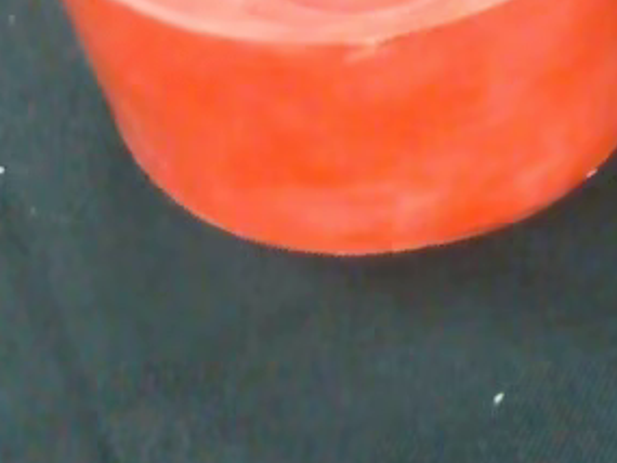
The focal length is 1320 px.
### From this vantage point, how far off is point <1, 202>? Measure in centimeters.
21 cm

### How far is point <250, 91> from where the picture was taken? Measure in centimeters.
17 cm

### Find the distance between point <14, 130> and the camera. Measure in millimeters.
219 mm

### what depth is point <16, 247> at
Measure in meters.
0.20 m

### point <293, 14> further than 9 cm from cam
Yes

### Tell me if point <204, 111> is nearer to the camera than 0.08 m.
No

